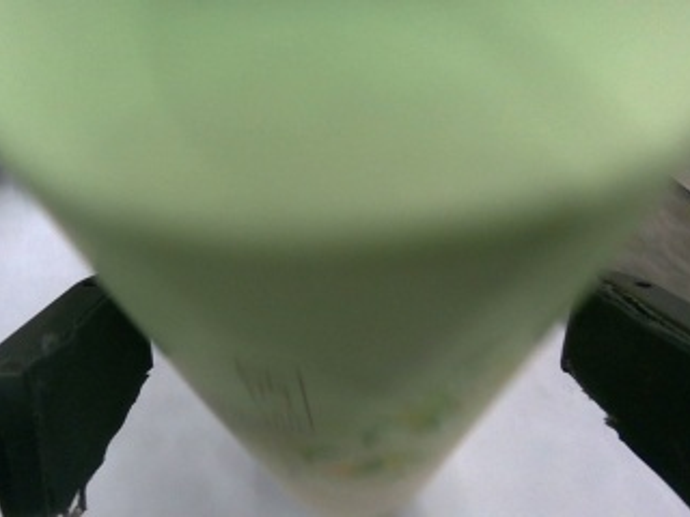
the surface at 514,496 depth	18.3 centimetres
the surface at 52,490 depth value	6.1 centimetres
depth reading for the surface at 686,177	27.1 centimetres
greater camera distance (the surface at 673,472, the surface at 574,429)	the surface at 574,429
